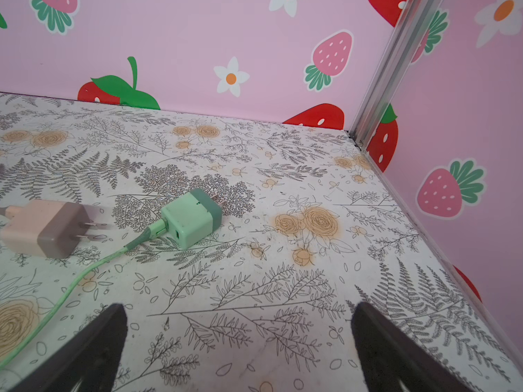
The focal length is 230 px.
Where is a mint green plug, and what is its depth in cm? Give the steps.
Position in the image: (193, 214)
Edge pixels: (168, 232), (215, 202)
Apparent span = sqrt((215 - 168)^2 + (232 - 202)^2) = 56 px
Physical span ≈ 5.1 cm
Depth = focal length * physical span / apparent span = 230 * 5.1 / 56 = 20.9 cm
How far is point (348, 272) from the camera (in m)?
0.228
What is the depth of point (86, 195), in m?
0.254
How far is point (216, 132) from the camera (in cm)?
39.3
